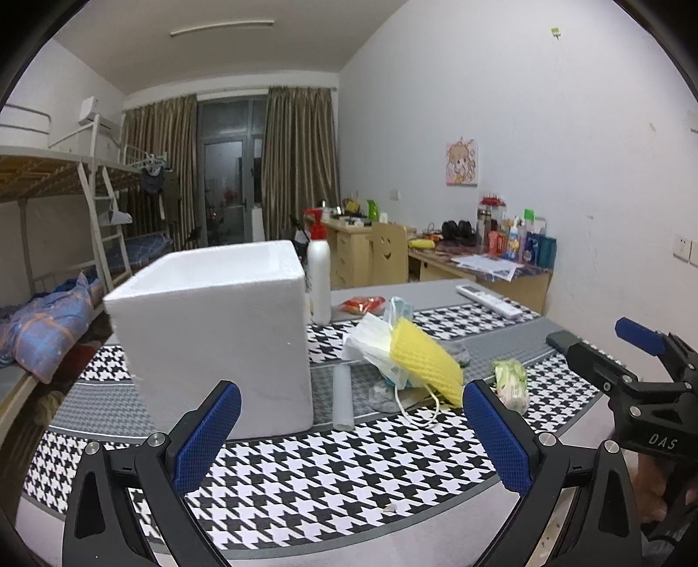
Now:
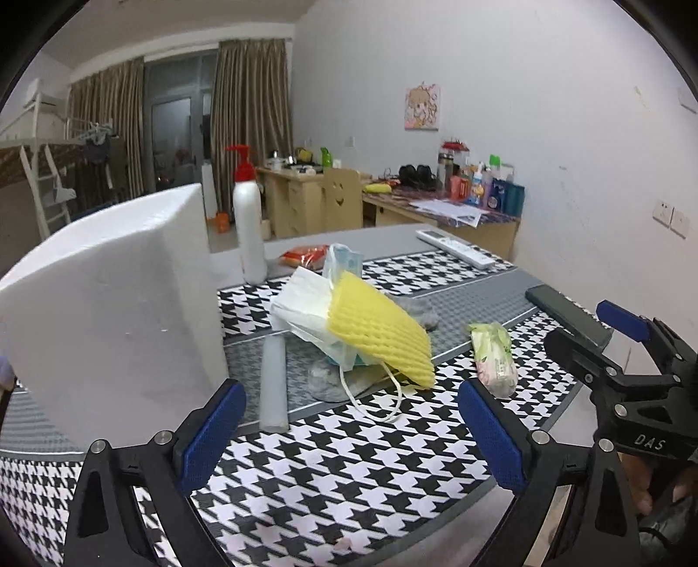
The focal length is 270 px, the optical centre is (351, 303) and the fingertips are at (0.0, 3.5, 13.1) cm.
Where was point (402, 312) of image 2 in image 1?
[443, 350]
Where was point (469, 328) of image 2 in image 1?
[494, 364]
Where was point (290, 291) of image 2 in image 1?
[360, 330]
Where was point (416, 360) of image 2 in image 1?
[451, 383]
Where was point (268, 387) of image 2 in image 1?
[339, 400]
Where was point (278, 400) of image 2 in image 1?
[346, 409]
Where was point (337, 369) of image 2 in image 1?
[393, 388]
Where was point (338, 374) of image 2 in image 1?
[393, 391]
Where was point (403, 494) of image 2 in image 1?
[436, 476]
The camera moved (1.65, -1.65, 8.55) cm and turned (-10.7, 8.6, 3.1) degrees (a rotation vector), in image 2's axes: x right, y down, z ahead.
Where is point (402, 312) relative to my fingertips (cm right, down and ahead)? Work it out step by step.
Match in image 1: (443, 350)
Lens distortion: too large to triangulate
Estimated depth ≈ 25.0 cm
Right of the camera = (x - centre x) · depth / focal length = (402 - 351) · 25.0 / 270 = 4.7 cm
Down from the camera = (y - centre y) · depth / focal length = (312 - 303) · 25.0 / 270 = 0.8 cm
Offset = (right, down, depth) - fingertips = (4.7, 0.8, 25.0) - (0.0, 3.5, 13.1) = (4.7, -2.7, 11.9) cm
If I closed now, would that point be between the fingertips? no
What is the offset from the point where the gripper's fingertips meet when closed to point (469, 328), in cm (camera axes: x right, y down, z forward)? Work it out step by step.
Match in image 1: (494, 364)
Lens distortion: too large to triangulate
Estimated depth ≈ 27.2 cm
Right of the camera ≈ 12.8 cm
Down from the camera ≈ 2.6 cm
Offset = (right, down, depth) - fingertips = (12.8, 2.6, 27.2) - (0.0, 3.5, 13.1) = (12.8, -0.9, 14.1) cm
If I closed now, would that point be between the fingertips? no
